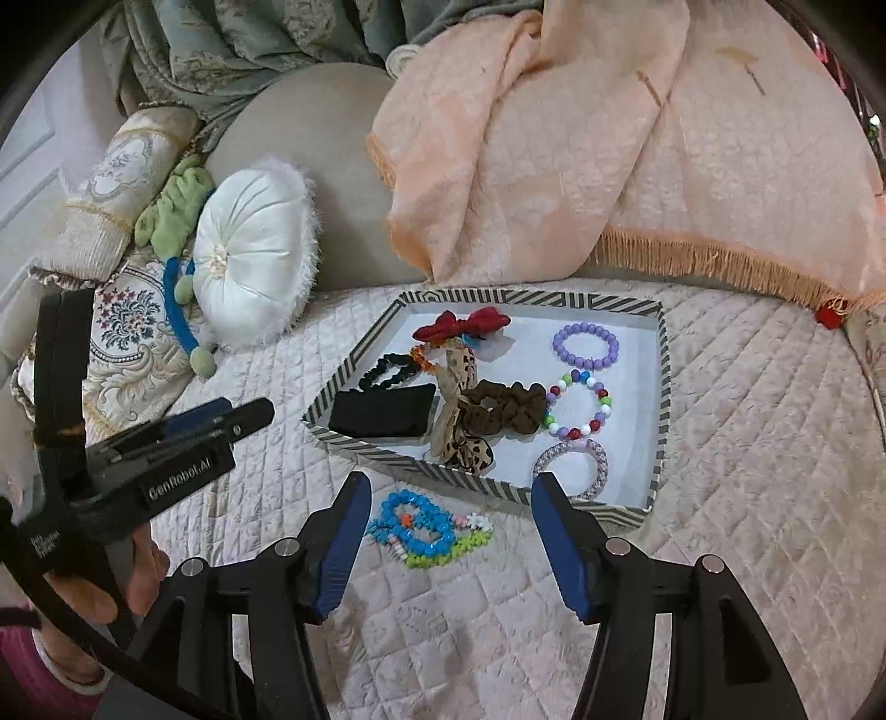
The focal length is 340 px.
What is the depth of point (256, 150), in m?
0.518
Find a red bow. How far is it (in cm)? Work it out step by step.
Location: (463, 324)
Endpoints: (413, 332), (510, 318)
Size in the image = sqrt((510 - 413)**2 + (332 - 318)**2) = 98 px
Real size ~ 10.8 cm
Depth = focal length * real size / size in the image = 340 * 10.8 / 98 = 37.5 cm
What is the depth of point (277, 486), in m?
0.330
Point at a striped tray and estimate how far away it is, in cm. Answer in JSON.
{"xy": [662, 388], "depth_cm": 24.6}
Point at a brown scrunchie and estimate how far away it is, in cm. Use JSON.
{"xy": [507, 410], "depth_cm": 28.0}
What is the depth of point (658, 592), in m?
0.060
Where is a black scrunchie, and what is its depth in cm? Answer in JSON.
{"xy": [388, 369], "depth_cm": 40.2}
